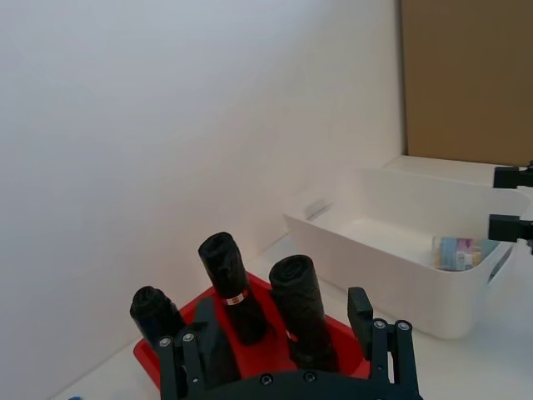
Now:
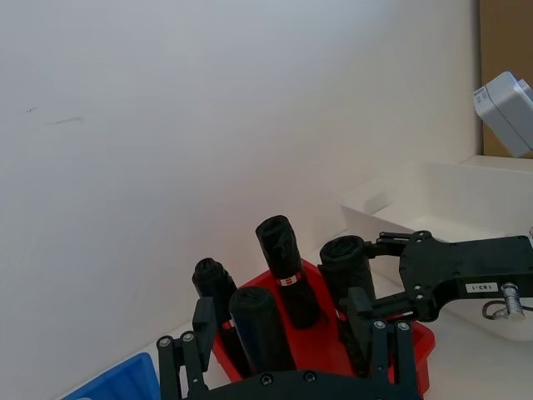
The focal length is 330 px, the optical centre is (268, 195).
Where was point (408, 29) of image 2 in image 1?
[341, 35]
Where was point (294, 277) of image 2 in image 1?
[241, 296]
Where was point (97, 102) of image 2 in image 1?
out of view
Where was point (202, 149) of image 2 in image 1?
[134, 160]
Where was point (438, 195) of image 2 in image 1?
[373, 198]
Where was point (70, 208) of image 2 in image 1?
out of view
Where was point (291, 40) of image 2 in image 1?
[228, 42]
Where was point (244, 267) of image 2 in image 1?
[185, 281]
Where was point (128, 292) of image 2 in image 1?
[52, 326]
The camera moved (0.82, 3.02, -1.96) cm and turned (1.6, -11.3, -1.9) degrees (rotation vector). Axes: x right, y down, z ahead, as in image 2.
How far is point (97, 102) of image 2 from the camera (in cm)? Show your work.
In image 1: out of view, so can't triangulate
Depth by eye: about 42.6 cm
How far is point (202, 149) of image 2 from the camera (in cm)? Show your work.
In image 1: (134, 160)
Lens distortion: small
Corrected for the turn = (134, 160) rotated by (-1.6, 11.3, 1.9) degrees = (206, 168)
Parallax in y = 168 - 149 = 19 px
Pixels from centre = 168 - 195 = -27 px
Depth = (focal length * move down - pixels from centre * move ahead) / parallax = (330 * 3.02 - (-27) * (-1.96)) / 19 = (996.6 - 52.92) / 19 = 943.68 / 19 = 49.7 cm
